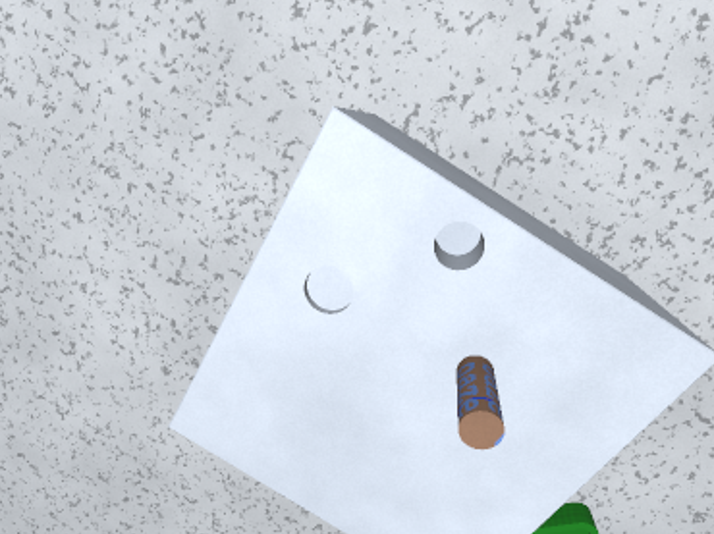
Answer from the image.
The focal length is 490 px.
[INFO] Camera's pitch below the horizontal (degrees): 72
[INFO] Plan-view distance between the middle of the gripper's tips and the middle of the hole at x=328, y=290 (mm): 43
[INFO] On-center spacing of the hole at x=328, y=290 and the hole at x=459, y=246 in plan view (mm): 39
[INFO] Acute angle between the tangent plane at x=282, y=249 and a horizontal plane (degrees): 0
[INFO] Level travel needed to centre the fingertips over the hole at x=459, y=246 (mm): 53
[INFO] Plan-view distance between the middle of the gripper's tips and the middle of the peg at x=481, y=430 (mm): 26
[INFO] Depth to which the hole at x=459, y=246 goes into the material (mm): 17
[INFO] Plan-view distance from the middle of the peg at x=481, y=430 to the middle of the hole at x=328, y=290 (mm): 48
